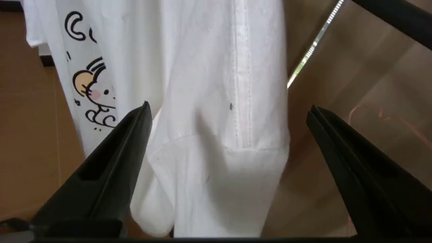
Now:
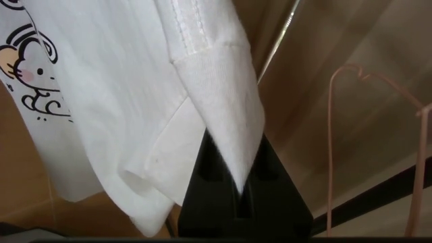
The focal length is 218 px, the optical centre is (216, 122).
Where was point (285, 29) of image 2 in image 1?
[306, 58]
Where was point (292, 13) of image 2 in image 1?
[315, 44]
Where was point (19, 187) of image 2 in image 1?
[33, 180]
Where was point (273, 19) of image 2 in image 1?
[295, 47]
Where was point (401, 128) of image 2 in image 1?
[412, 163]
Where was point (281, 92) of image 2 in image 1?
[296, 115]
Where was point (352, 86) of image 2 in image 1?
[367, 118]
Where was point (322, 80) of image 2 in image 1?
[338, 109]
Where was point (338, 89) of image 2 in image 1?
[353, 119]
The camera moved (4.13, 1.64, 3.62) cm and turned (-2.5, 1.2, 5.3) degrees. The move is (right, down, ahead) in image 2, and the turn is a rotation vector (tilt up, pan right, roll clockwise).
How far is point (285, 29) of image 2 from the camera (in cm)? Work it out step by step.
Same point in image 1: (306, 58)
Lens distortion: small
With the camera's turn undone = (306, 58) rotated by (2.5, -1.2, -5.3) degrees = (295, 40)
Parallax in y = 40 − 29 = 11 px
Pixels from centre = 40 − 122 = -82 px
Depth = (focal length × move down − pixels from centre × move ahead) ÷ parallax = (218 × 1.64 − (-82) × 3.62) ÷ 11 = (357.52 − (-296.84)) ÷ 11 = 654.36 ÷ 11 = 59.5 cm
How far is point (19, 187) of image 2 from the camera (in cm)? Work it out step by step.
Same point in image 1: (33, 180)
Lens distortion: too large to triangulate
Estimated depth ≈ 104.1 cm
